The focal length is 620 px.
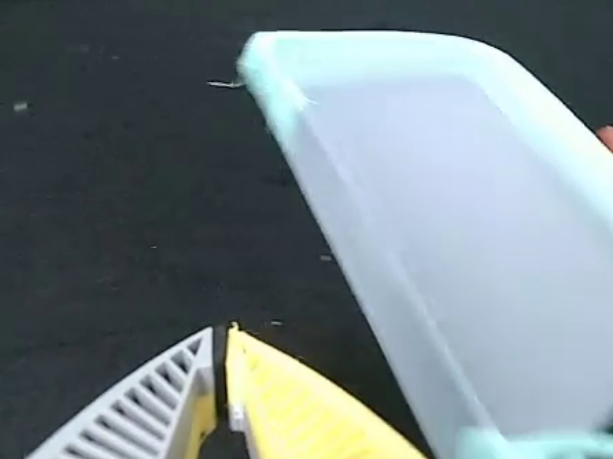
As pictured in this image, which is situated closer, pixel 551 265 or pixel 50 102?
pixel 551 265

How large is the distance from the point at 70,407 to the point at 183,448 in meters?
0.12

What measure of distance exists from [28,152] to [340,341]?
0.18 metres

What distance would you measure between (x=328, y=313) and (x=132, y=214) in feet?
0.33

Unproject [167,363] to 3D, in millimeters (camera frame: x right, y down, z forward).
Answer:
(-28, 27, 123)

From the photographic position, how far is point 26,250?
261 mm

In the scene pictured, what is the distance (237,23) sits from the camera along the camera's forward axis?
15.04 inches

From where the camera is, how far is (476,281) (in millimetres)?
232

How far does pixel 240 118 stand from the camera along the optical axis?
0.32 metres

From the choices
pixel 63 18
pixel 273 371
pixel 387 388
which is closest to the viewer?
pixel 273 371

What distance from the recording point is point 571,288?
23.6 cm

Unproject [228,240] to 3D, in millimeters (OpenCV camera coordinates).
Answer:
(-34, 5, 266)

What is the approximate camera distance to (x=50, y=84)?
34.1cm

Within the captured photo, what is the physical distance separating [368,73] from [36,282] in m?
0.24

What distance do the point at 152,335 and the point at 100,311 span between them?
0.03 metres

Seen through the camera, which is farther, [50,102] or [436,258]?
[50,102]

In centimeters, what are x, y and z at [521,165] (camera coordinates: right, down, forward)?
(9.3, -2.8, 27.6)

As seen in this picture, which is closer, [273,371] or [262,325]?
[273,371]

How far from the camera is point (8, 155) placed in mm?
301

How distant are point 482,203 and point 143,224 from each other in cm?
14.4

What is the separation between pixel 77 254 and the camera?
10.23 inches

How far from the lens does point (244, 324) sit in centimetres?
23.6

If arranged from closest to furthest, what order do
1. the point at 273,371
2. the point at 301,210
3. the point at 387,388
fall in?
the point at 273,371
the point at 387,388
the point at 301,210
